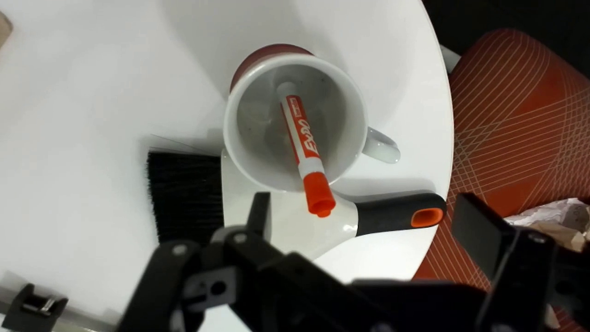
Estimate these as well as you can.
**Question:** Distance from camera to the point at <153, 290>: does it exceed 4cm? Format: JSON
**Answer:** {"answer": true}

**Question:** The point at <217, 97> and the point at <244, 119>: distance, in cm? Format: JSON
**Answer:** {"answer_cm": 3}

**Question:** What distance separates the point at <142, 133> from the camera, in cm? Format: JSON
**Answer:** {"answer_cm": 29}

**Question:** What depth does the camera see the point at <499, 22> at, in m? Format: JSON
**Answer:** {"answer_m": 1.10}

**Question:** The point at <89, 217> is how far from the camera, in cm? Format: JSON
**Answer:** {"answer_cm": 31}

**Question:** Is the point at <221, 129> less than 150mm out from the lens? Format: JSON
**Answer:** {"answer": false}

